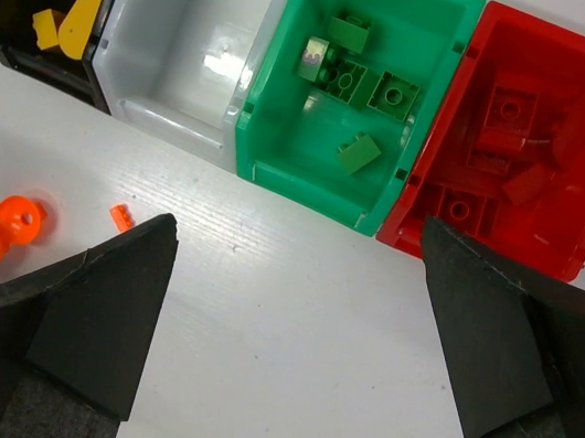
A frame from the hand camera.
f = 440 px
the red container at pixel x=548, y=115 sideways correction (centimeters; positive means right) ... 18
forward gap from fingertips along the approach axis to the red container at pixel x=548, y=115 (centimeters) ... 15
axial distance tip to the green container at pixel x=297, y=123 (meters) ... 0.19
